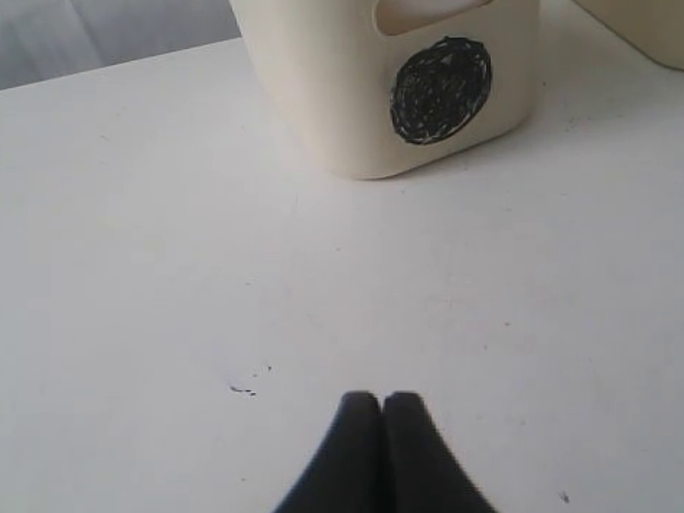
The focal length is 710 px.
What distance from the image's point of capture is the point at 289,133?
0.526 m

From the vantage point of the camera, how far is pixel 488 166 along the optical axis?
0.443 m

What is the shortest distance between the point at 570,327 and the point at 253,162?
265 millimetres

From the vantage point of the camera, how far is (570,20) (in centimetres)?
58.8

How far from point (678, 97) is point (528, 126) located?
3.89 inches

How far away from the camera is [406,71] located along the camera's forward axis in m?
0.401

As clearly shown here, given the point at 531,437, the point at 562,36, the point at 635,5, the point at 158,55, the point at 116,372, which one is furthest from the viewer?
the point at 158,55

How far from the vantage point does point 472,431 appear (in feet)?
0.947

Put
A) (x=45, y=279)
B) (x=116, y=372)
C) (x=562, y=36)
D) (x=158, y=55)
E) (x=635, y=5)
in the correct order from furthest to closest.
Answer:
1. (x=158, y=55)
2. (x=562, y=36)
3. (x=635, y=5)
4. (x=45, y=279)
5. (x=116, y=372)

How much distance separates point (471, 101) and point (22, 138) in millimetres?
388

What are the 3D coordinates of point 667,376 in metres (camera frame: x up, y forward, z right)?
(-0.050, 0.290, 0.135)

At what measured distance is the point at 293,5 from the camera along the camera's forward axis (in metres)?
0.374

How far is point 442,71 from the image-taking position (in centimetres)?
41.0

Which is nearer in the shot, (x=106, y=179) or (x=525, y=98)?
(x=525, y=98)

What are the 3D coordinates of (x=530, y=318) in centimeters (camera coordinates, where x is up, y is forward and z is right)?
(-2.9, 33.2, 8.9)

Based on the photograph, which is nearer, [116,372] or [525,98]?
[116,372]

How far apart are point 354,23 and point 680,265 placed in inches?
8.08

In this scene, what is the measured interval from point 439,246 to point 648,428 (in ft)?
0.495

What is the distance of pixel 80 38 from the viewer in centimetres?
73.9

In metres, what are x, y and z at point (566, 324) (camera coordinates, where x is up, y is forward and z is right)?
(-0.031, 0.325, 0.104)

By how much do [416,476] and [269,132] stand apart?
0.468m

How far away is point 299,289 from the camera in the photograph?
0.382m
